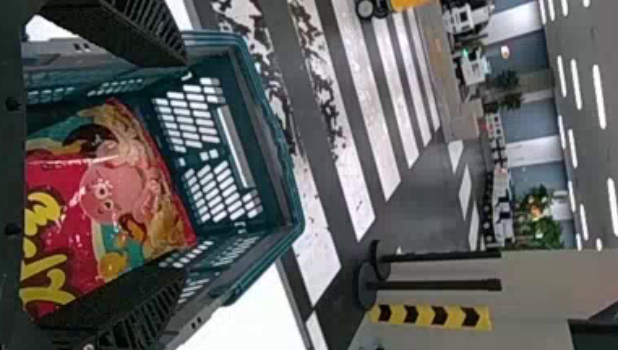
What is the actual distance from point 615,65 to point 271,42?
20.328 feet

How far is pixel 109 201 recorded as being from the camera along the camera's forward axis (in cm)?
28.4

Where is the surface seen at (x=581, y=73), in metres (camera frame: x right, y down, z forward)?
(6.177, -2.304, 7.661)

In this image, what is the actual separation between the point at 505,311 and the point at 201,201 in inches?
90.30

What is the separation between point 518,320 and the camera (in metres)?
2.030

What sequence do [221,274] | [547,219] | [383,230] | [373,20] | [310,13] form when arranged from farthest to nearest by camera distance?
[547,219], [373,20], [383,230], [310,13], [221,274]

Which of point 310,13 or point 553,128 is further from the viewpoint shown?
point 553,128

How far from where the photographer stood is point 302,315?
6.113 ft

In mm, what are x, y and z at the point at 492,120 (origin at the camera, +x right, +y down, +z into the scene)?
(6666, -1984, 12500)

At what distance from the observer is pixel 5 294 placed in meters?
0.119

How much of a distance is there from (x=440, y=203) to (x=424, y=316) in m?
2.950

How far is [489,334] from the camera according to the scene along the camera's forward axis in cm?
214.1

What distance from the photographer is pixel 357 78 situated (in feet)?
9.800

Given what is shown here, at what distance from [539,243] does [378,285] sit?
8.133 meters

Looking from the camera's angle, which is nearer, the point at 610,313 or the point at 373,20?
the point at 610,313

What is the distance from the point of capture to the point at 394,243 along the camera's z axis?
3167mm

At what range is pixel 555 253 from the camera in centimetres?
249.4

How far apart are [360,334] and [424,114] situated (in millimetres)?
3458

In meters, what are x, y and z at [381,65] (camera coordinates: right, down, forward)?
(0.763, -1.147, 3.622)

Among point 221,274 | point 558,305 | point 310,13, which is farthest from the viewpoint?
point 310,13

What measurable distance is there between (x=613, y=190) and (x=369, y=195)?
21.796ft

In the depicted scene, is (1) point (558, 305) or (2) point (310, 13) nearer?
(1) point (558, 305)

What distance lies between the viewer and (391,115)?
3655 mm
